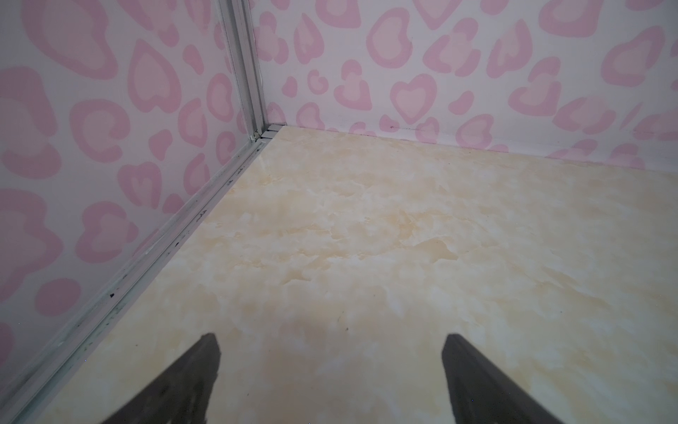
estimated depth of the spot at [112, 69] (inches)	9.7
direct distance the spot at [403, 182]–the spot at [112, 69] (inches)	14.0
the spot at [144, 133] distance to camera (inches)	11.4
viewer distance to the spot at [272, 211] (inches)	11.5
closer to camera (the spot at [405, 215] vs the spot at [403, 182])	spot at [405, 215]
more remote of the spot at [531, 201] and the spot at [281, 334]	spot at [531, 201]
